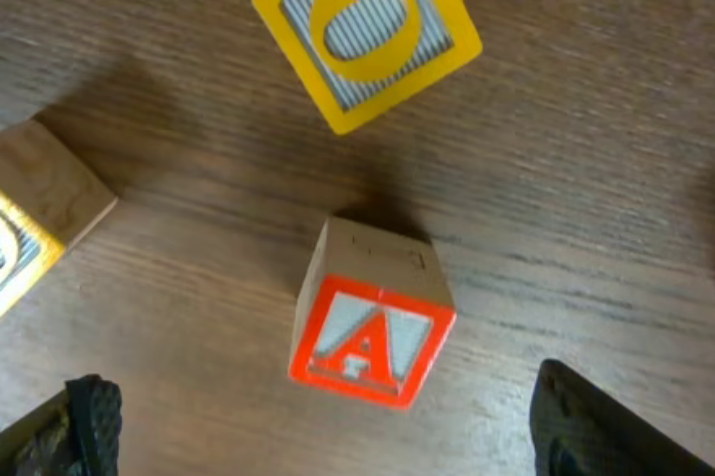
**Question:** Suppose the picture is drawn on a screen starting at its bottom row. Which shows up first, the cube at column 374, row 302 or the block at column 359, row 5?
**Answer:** the cube

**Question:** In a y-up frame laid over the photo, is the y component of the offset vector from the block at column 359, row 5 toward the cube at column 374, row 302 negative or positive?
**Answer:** negative

